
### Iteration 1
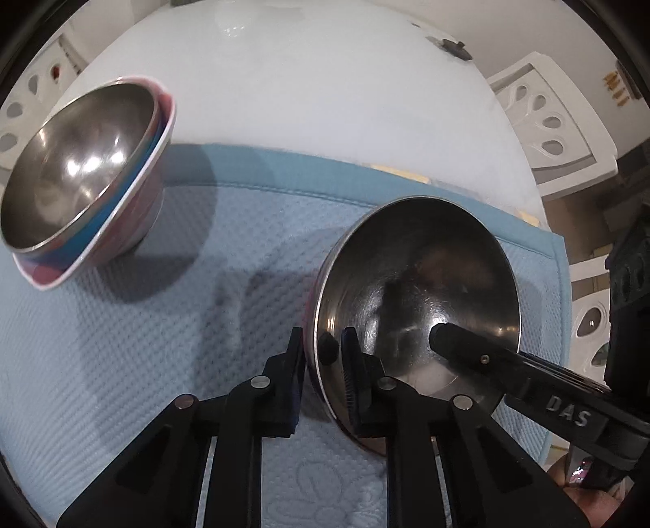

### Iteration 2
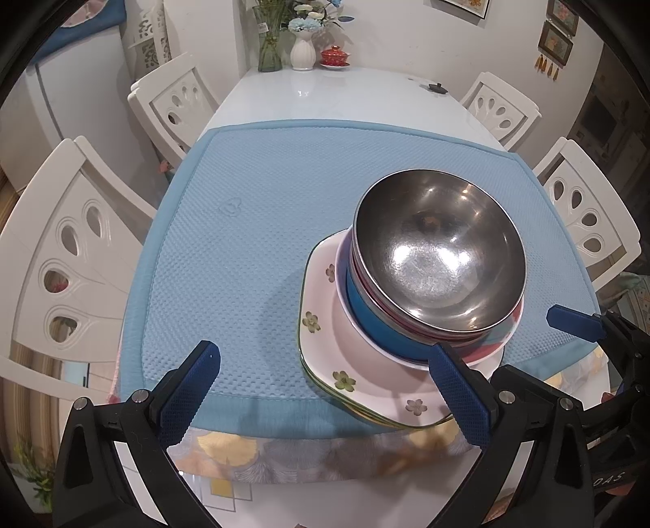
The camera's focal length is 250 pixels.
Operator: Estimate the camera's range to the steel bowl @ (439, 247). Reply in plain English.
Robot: I'd estimate 15.4 centimetres.
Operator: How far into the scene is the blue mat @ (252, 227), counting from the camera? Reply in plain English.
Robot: That's 27.6 centimetres.
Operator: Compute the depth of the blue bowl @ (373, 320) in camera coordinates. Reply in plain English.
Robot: The camera is 13.4 centimetres from the blue bowl @ (373, 320).
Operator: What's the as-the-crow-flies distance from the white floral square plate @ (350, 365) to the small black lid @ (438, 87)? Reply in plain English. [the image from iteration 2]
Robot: Somewhere around 94.9 centimetres.
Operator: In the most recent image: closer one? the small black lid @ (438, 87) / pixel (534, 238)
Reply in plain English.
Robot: Pixel (534, 238), it seems.
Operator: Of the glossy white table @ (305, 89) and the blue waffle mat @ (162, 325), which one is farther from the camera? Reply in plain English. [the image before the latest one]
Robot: The glossy white table is more distant.
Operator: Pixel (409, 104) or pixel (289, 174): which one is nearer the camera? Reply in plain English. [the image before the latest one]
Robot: Pixel (289, 174), I think.
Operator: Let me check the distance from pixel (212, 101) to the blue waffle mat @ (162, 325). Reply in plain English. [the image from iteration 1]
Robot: Somewhere around 19.0 centimetres.
